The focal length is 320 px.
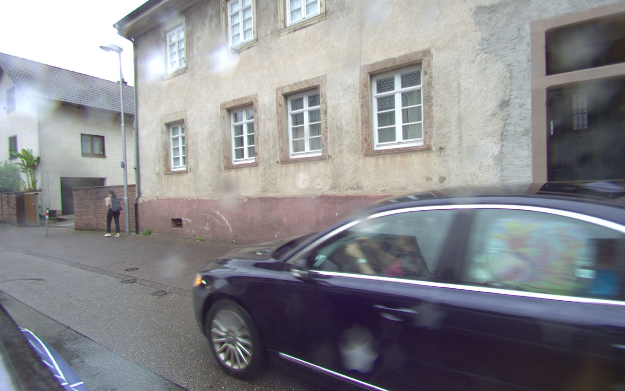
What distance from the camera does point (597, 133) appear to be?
583cm

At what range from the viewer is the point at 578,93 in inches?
237

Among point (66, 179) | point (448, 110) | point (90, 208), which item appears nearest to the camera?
point (448, 110)

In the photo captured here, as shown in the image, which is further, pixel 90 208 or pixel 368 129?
pixel 90 208

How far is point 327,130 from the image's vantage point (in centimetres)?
683

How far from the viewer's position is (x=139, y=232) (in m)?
11.2

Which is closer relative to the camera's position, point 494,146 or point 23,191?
point 494,146

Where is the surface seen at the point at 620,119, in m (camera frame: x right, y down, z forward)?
(5.41, -1.26, 5.61)

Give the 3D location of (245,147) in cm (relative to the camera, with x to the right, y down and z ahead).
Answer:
(-162, -118, 845)

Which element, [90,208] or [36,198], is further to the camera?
[36,198]

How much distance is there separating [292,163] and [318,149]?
2.61 feet

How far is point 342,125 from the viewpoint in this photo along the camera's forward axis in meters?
6.59

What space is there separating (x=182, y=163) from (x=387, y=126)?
21.9 feet

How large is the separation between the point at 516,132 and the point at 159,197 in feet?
32.4

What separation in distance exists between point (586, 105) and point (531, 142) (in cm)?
225

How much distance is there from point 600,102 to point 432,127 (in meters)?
3.09

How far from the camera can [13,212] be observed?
52.7ft

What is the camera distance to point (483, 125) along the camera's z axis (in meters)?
5.16

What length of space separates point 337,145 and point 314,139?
45.5 inches

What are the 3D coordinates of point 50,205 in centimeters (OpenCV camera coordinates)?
(-1409, 57, 1783)

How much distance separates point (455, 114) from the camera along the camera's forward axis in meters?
5.38

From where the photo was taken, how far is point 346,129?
6560 millimetres

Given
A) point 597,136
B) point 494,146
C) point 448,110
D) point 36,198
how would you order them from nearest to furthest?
point 494,146, point 448,110, point 597,136, point 36,198
